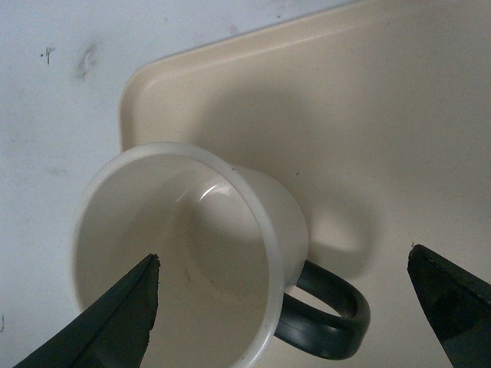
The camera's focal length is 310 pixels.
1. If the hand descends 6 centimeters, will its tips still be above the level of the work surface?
yes
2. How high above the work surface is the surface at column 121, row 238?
about 6.2 centimeters
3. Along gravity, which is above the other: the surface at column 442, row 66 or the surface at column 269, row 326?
the surface at column 269, row 326
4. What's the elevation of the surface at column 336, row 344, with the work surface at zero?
about 7.0 centimeters
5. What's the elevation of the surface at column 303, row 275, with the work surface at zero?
about 2.0 centimeters
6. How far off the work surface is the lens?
about 18.5 centimeters
